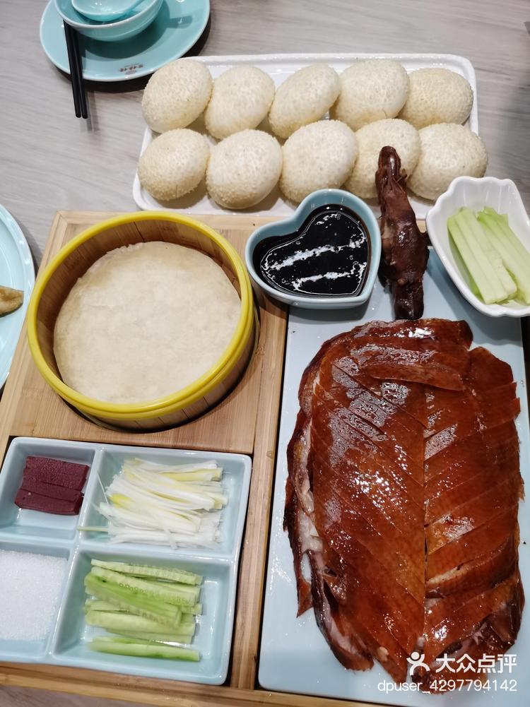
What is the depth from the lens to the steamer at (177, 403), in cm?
45.0
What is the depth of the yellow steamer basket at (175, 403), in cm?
45.0
